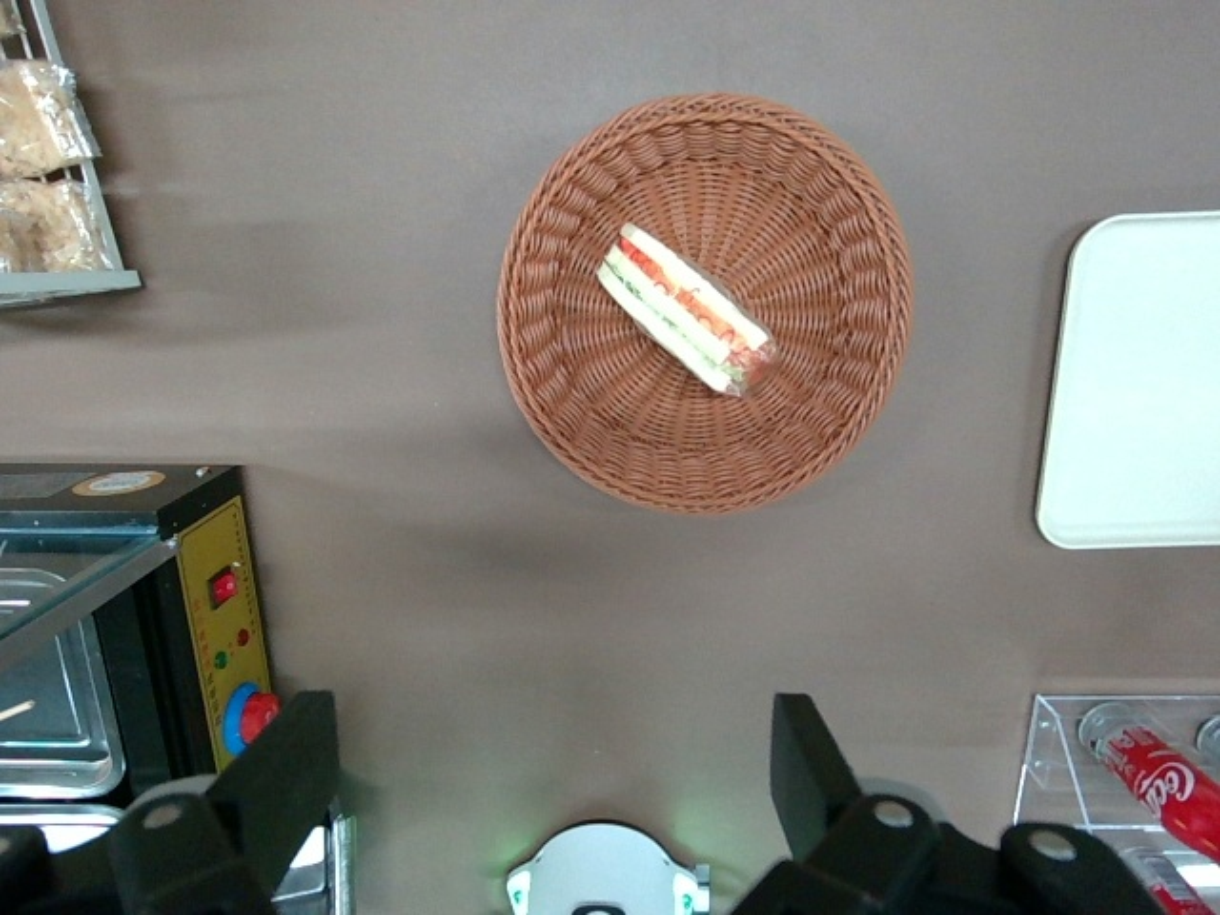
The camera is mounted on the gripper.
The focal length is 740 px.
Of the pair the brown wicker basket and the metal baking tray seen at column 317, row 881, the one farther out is the metal baking tray.
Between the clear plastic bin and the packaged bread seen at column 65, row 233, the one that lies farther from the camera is the clear plastic bin.
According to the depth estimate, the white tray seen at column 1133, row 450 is 59.9 cm from the camera.
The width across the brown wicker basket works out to 29.0 cm.
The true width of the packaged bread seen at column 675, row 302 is 5.4 cm.
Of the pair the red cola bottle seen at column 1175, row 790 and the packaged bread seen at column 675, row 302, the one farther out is the red cola bottle.
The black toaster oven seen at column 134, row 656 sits 51.8 cm from the camera.
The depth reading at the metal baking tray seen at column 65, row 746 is 57.5 cm.
